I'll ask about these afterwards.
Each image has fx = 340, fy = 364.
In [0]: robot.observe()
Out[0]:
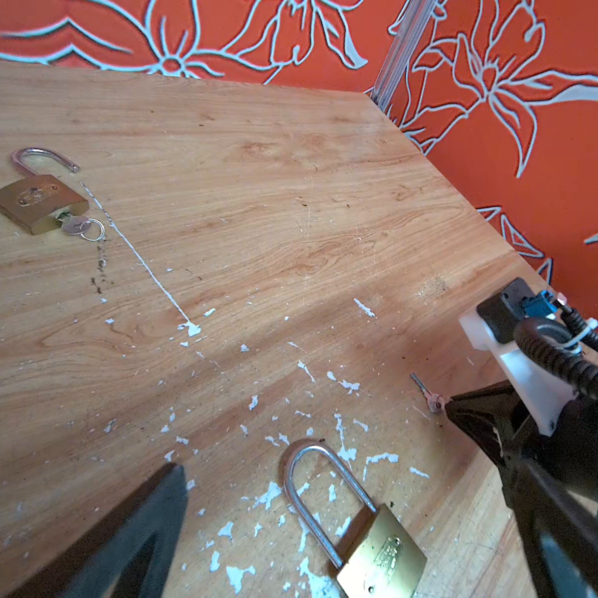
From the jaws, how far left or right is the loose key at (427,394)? Right 8.4 cm
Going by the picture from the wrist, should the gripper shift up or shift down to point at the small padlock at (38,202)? Up
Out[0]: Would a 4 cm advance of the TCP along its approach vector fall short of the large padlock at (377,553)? Yep
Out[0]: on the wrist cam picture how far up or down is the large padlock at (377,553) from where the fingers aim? Down 16.4 cm
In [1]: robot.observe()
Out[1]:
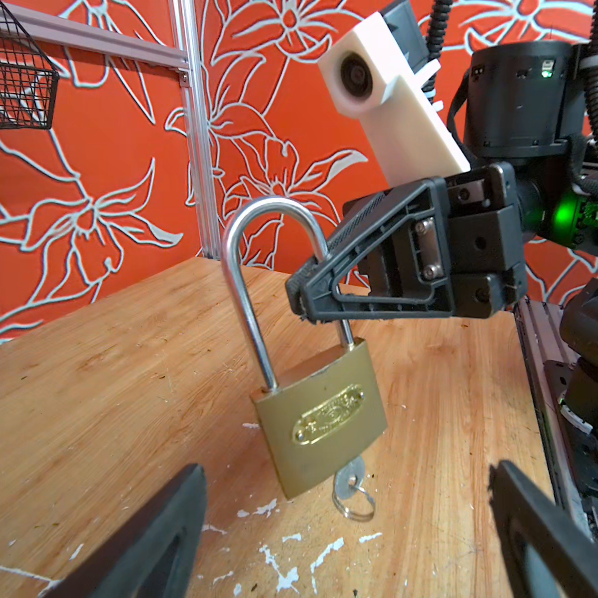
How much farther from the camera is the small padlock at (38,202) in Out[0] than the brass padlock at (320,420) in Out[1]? 12.6 cm
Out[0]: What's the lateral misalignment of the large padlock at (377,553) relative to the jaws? Right 2.2 cm
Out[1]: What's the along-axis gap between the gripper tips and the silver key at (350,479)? 13.9 cm
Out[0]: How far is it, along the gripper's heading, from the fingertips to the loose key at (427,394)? 19.4 cm
